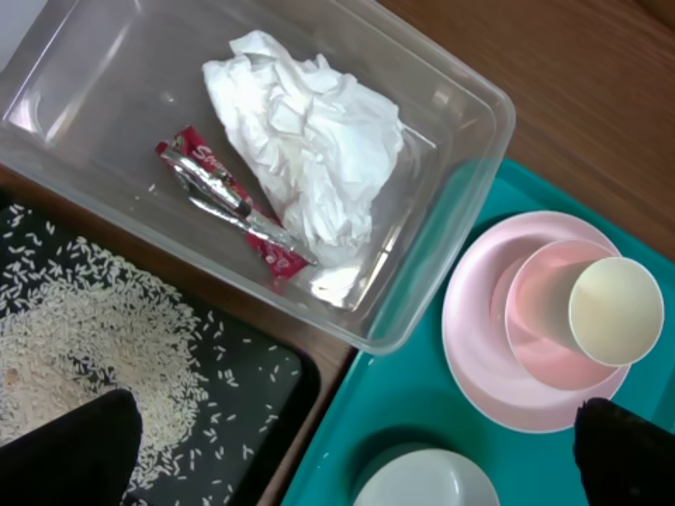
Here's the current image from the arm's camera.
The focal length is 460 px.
- Under 0.87 m from the camera, the pink plate at x=471, y=323? Yes or no?
- Yes
- What's the range from the camera to the crumpled white napkin at x=310, y=141?
- 0.321 m
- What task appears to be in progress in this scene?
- The gripper appears to be clearing a table by sorting tableware and rubbish into separate containers.
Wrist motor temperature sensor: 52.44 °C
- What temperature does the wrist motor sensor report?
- 52.44 °C
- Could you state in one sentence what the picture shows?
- The picture shows a gripper above a wooden surface with a clear container of rubbish, a dark tray of scattered grains and a teal tray of tableware.
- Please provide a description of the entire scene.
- A wooden surface holds a clear plastic container with a crumpled white tissue and a torn red and silver wrapper inside. A dark tray scattered with white, rice-like grains lies on the left, while a teal tray on the right carries pink dishes and pale cups or similar vessels. Two dark gripper fingers are visible near the lower corners.
- How far off is pixel x=311, y=135 from whoever took this picture?
- 0.323 m
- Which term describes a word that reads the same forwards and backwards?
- A palindrome
